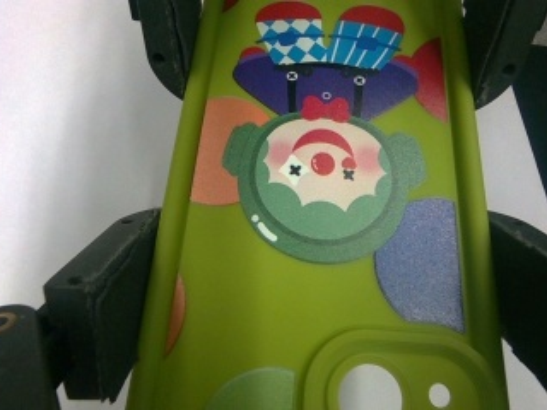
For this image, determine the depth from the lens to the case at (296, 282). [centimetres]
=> 7 cm
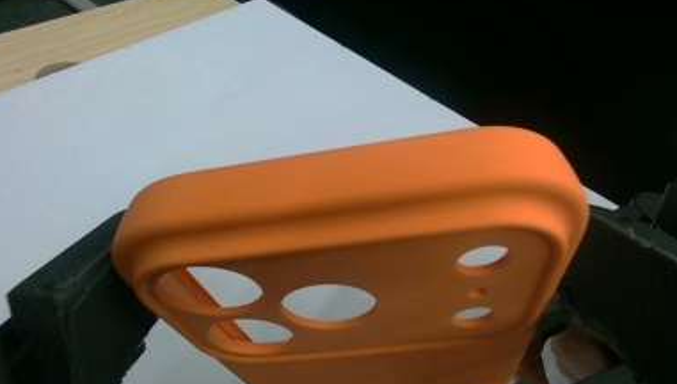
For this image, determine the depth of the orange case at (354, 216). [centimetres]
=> 6 cm
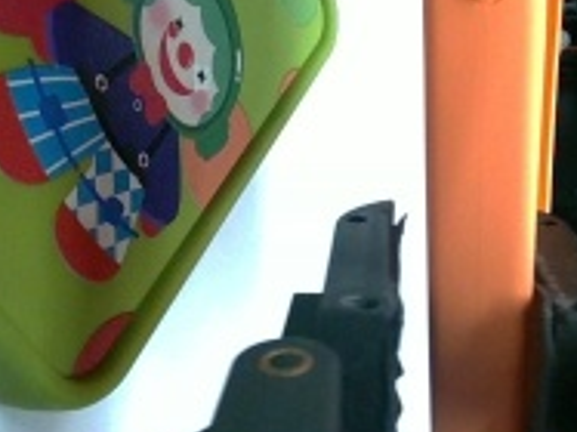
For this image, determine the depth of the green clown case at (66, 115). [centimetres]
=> 12 cm
